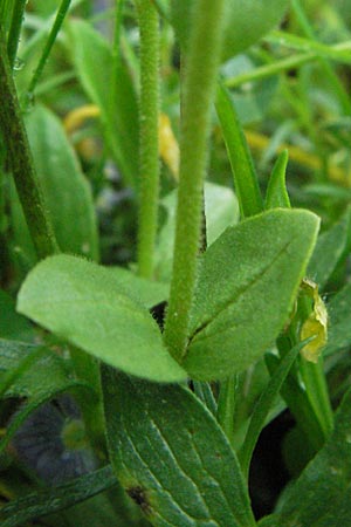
Depth comparison of point (63, 424) and the pale yellow plant part located at (314, 324): the farther is point (63, 424).
In the real scene, the opposite leaf pair located at (219, 303) and the green plant stalk located at (315, 380) are separated by 0.03 metres, point to point.
The green plant stalk located at (315, 380) appears at a camera distance of 0.18 metres.
Between point (207, 347) and point (146, 31), the lens is nearest to point (207, 347).
From the viewpoint of this photo, the opposite leaf pair is 0.16 metres away.
Point (8, 107) sits 0.16 metres from the camera.
